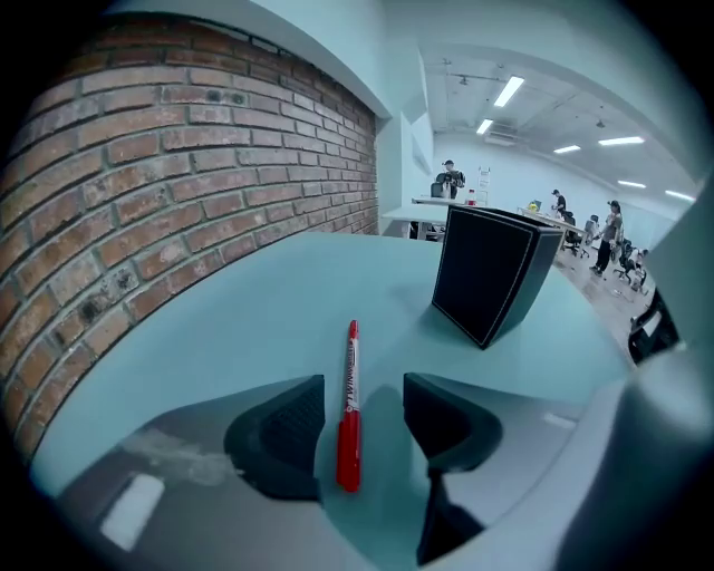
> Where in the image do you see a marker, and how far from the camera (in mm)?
[350, 379], 120 millimeters
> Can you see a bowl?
no
